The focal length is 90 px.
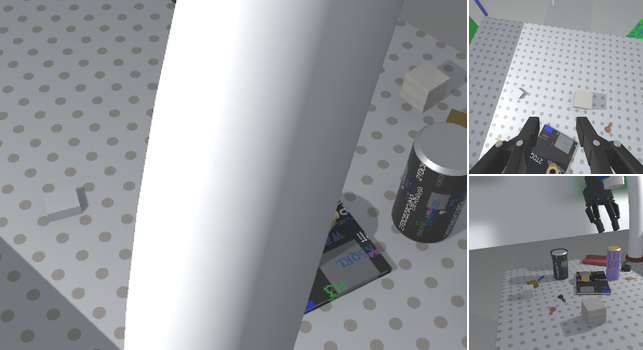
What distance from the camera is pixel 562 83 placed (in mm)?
370

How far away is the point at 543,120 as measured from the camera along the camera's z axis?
0.332 metres

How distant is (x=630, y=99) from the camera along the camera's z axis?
1.167 feet

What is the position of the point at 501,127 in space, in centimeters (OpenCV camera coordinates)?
(-18.6, 13.9, 32.4)

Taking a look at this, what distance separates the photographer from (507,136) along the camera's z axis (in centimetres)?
31.6

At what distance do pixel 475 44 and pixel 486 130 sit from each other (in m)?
0.369

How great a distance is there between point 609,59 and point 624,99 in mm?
175

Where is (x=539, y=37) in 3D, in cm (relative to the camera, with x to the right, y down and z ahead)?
(-7.5, -22.7, 43.2)

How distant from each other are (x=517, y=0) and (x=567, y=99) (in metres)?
2.390

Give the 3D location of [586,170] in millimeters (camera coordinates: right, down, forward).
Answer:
(96, 261, 291)

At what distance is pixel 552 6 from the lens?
1791 mm

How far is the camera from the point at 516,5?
1.787 metres

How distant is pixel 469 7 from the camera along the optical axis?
1754 millimetres

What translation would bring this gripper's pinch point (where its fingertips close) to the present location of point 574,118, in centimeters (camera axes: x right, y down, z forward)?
(6.6, 7.1, 22.9)

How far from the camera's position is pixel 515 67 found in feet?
1.274

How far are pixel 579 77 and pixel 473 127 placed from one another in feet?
1.372

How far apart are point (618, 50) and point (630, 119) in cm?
29.4

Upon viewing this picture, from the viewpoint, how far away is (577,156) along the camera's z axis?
0.302 meters

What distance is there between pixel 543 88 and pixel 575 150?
9.43 inches
